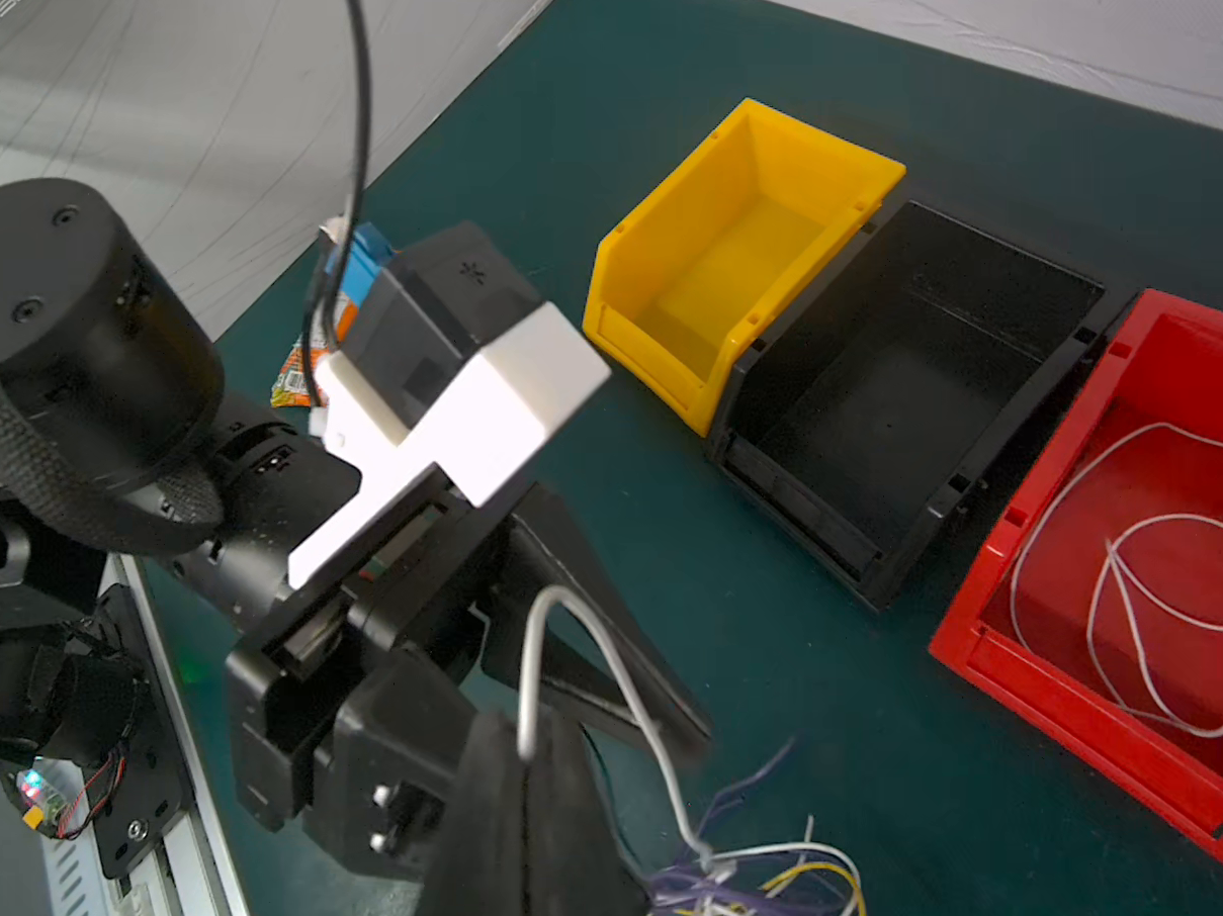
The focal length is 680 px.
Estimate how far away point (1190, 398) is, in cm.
33.4
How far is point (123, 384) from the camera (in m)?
0.18
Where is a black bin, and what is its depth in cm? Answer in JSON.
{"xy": [909, 361], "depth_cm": 42.0}
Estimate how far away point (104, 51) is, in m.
0.57
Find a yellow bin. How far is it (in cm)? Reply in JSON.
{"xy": [721, 247], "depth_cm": 50.6}
